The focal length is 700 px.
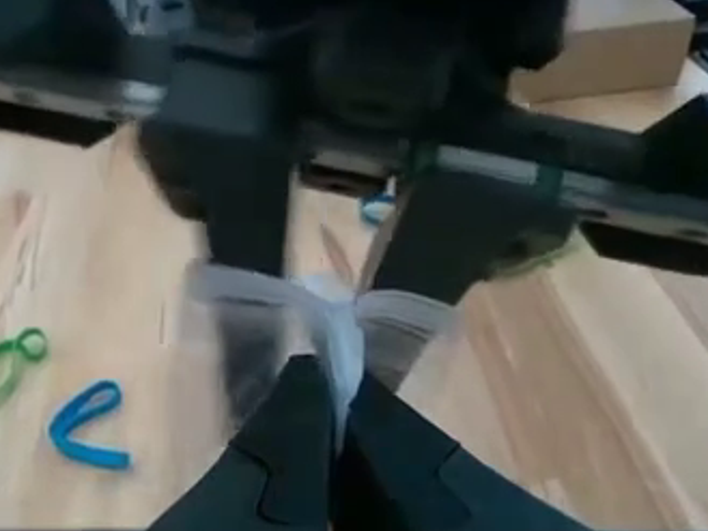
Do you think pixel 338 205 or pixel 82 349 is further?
pixel 338 205

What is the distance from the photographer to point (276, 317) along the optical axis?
12.7 cm

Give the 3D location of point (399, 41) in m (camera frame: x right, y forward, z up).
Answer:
(0.008, 0.127, 0.040)

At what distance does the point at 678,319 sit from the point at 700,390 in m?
0.045

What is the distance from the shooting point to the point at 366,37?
0.126 m

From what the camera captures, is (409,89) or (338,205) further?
(338,205)

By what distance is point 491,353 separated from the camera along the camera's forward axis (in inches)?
13.42

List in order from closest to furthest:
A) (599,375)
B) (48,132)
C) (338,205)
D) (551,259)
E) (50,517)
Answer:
(48,132)
(50,517)
(599,375)
(551,259)
(338,205)

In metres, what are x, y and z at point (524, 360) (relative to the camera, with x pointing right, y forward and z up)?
(0.077, 0.338, -0.044)

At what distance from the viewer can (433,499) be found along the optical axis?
6.5 centimetres

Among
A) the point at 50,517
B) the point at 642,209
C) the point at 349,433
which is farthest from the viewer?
the point at 50,517

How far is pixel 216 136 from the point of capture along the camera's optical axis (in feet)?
0.391

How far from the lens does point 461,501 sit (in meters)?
0.065

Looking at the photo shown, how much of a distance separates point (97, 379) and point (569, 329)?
9.13 inches

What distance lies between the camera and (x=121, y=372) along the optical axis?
0.338 m

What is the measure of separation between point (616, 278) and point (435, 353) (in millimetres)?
109

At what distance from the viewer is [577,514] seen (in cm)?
27.4

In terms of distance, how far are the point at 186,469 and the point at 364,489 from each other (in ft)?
0.784

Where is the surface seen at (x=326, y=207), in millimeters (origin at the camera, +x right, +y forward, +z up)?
(-19, 443, 37)

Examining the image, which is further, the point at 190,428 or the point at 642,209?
the point at 190,428

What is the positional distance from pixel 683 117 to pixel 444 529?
101 millimetres

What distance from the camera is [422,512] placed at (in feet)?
0.206

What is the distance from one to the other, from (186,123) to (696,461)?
25.9cm
